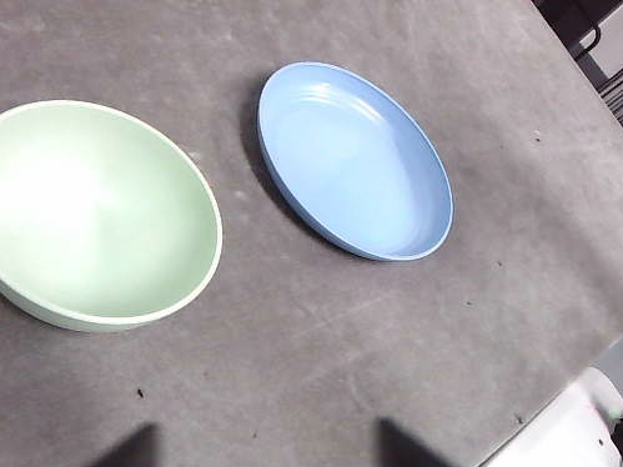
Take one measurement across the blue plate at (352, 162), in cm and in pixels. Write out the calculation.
Physical span ≈ 19.8 cm
Edge pixels: (268, 79), (436, 247)
Apparent span = sqrt((436 - 268)^2 + (247 - 79)^2) = 238 px
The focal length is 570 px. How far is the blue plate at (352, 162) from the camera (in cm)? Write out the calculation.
Distance from the camera = focal length * physical span / apparent span = 570 * 19.8 / 238 = 47.4 cm
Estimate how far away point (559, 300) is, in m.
0.584
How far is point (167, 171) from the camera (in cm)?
34.8
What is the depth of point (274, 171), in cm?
42.7
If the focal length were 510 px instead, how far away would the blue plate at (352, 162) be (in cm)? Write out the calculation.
Distance from the camera = focal length * physical span / apparent span = 510 * 19.8 / 238 = 42.4 cm
